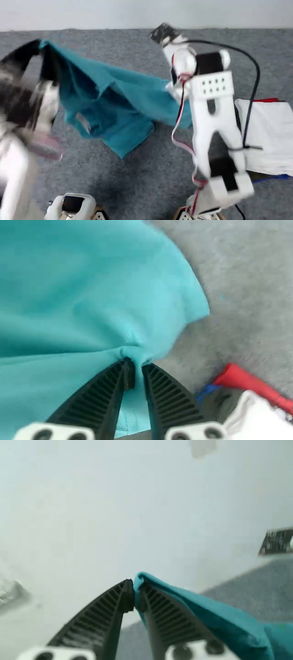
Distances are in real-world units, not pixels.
(1) If I drew a straight line from the spot at (168, 403) to the spot at (134, 235), how long would it be? No need to be exact. Tell me briefly.
Solution: 185 millimeters
(2) Is the spot at (284, 239) at less than 200 millimeters from the camera? (yes/no)
Solution: No
(3) i need the depth for the spot at (168, 403)
No need to be exact. Tell me briefly.
Solution: Somewhere near 94 millimeters.
(4) Distance from the spot at (156, 416) to the spot at (176, 372)? No need to be exact. Tell me briefly.
Solution: Approximately 198 millimeters.
(5) How far is the spot at (176, 372) from me, looking through this camera? No need to be exact. Tell me briefly.
Solution: About 281 millimeters.
(6) Tell me the distance from the viewpoint to the spot at (134, 235). No need to be exact. Tell me briefly.
Solution: Estimated at 219 millimeters.
(7) Which has the lower depth value, the spot at (74, 413) or the spot at (209, 306)? Tell me briefly.
Solution: Going with the spot at (74, 413).
